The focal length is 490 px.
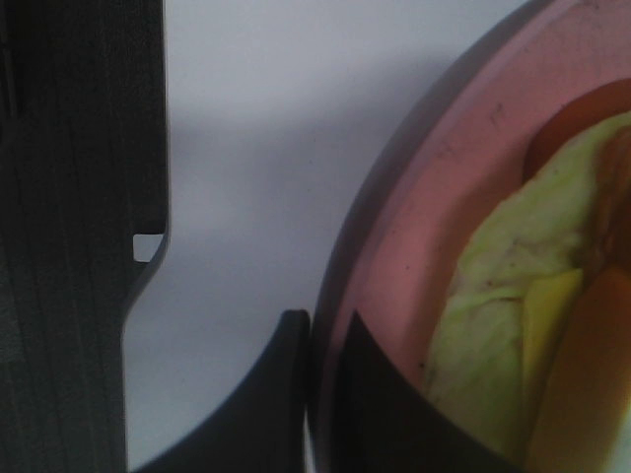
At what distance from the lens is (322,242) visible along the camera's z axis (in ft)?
0.907

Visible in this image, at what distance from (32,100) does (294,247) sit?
786 millimetres

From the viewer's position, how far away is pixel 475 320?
0.435 ft

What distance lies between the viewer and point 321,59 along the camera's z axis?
241mm

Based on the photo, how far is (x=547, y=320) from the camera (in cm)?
13.2

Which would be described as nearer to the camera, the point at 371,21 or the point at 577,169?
the point at 577,169

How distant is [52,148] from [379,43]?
2.696 ft

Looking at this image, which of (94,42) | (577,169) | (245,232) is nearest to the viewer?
(577,169)

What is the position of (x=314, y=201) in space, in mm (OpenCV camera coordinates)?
(-1, -8, 264)

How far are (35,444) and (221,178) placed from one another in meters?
1.134

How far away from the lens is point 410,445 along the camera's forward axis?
0.065 meters

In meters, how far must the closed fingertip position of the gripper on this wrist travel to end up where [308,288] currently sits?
0.165

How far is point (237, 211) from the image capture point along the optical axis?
0.837ft

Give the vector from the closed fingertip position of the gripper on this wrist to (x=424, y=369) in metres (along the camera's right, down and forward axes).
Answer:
(0.030, 0.011, 0.017)

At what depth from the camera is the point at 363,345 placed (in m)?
0.096

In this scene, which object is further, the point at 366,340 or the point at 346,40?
the point at 346,40

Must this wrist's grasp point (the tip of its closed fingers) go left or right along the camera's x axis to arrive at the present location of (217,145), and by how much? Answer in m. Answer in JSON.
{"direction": "left", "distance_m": 0.048}

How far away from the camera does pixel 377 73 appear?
25.2cm

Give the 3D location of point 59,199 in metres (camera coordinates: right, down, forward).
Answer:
(-0.478, -0.033, 0.929)

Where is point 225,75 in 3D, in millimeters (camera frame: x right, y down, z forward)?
(-42, -66, 231)

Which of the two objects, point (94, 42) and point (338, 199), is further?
point (94, 42)

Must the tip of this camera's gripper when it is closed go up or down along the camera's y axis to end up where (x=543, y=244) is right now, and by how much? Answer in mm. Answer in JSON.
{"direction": "up", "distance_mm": 24}

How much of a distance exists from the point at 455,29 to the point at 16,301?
0.997 meters

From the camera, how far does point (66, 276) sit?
3.217 ft

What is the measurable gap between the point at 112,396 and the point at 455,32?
110.5 centimetres

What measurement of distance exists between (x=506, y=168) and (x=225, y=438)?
0.319 feet

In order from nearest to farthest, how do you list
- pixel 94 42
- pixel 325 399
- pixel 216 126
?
pixel 325 399 < pixel 216 126 < pixel 94 42
